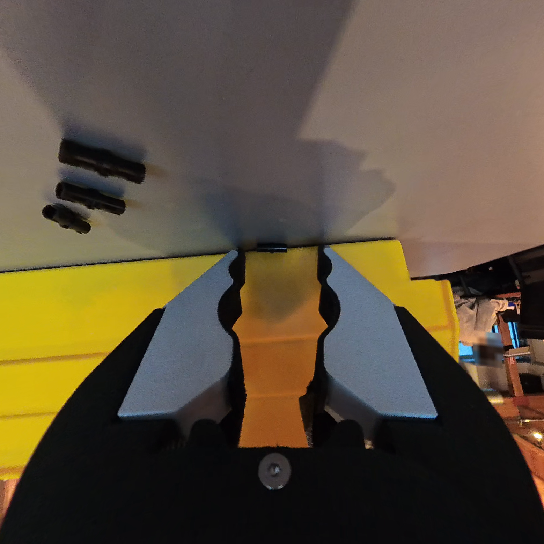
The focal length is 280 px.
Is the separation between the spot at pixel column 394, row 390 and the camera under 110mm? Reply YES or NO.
YES.
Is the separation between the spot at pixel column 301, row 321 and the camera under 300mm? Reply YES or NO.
YES.
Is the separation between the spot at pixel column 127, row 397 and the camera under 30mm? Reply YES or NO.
NO.
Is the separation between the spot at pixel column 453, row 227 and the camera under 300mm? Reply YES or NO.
YES.
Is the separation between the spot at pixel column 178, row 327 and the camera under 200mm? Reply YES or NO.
YES.
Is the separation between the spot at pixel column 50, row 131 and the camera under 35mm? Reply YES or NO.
NO.
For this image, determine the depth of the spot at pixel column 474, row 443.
Roughly 55mm.
